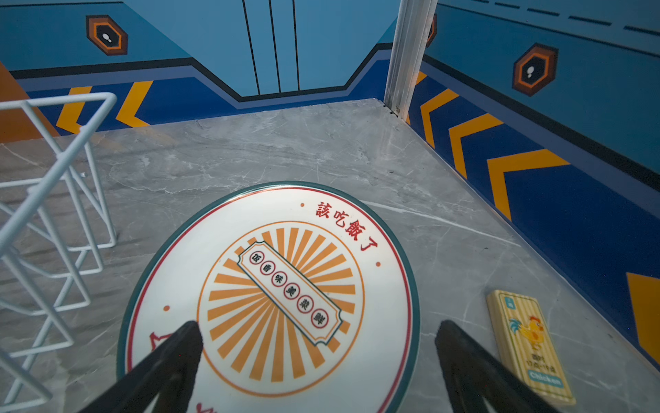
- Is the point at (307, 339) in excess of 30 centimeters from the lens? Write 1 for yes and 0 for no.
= 0
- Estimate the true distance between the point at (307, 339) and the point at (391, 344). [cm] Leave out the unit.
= 4.9
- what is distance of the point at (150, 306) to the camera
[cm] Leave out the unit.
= 14.5
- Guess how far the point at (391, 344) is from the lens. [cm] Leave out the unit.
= 13.2
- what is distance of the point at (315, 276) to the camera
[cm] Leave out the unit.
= 16.8
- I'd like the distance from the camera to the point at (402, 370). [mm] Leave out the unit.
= 121
